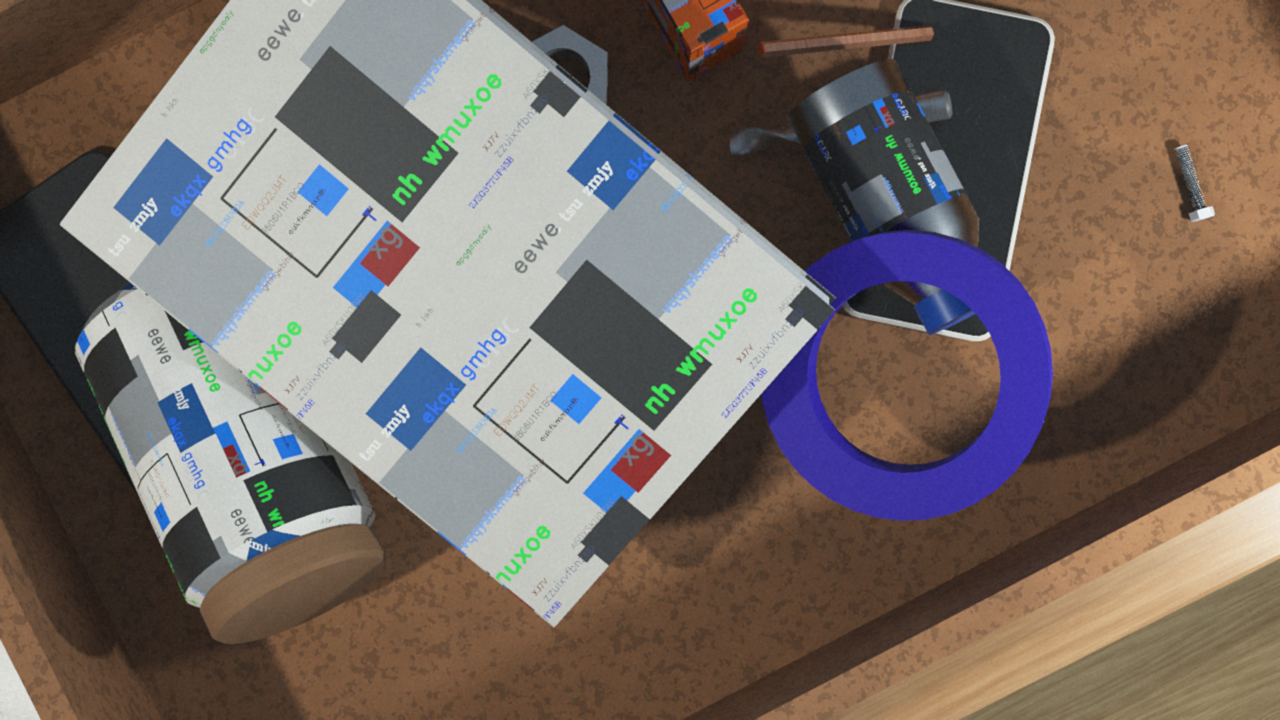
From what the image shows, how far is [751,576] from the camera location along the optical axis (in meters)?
0.976

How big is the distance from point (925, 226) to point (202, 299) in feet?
0.943

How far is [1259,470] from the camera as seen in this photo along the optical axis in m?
0.860

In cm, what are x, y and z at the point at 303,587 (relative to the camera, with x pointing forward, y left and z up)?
(88.1, 13.2, -8.9)

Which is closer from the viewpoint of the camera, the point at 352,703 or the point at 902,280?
the point at 902,280

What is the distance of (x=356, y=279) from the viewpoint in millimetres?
865

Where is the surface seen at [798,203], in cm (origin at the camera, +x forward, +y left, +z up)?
(98.3, -6.9, 6.8)

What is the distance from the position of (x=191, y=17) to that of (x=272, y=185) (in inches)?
6.41

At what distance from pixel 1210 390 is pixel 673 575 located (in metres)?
0.247

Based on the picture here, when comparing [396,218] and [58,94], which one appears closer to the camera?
[396,218]

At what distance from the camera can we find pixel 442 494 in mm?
882

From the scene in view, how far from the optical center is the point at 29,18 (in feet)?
2.935

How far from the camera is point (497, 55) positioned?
0.840 meters

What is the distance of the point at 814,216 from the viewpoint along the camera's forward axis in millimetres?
983

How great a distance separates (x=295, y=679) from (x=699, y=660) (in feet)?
0.574

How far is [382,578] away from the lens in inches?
38.46
